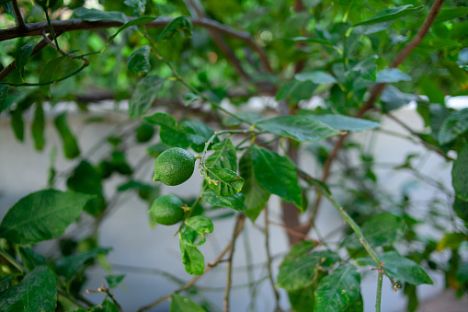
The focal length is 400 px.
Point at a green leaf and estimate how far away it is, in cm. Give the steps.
Position in the image: (297, 128)
Opposite edges: (257, 122), (338, 133)
Apparent size = sqrt((338 - 257)**2 + (133 - 122)**2) = 82 px
True size ~ 9.1 cm
Distance from the camera = focal length * true size / apparent size = 400 * 9.1 / 82 = 44.4 cm
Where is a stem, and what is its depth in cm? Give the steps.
Position in the image: (185, 82)
Opposite edges: (143, 34), (250, 124)
Apparent size = sqrt((250 - 143)**2 + (124 - 34)**2) = 140 px
True size ~ 16.7 cm
Distance from the camera = focal length * true size / apparent size = 400 * 16.7 / 140 = 47.7 cm
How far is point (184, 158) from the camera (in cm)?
35.0
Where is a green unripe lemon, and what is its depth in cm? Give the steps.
Position in the image: (174, 167)
Opposite edges: (153, 178), (195, 156)
Apparent size = sqrt((195 - 153)**2 + (178 - 156)**2) = 47 px
True size ~ 4.1 cm
Distance from the camera = focal length * true size / apparent size = 400 * 4.1 / 47 = 34.9 cm
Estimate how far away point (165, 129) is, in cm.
42.6
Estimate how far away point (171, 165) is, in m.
0.34
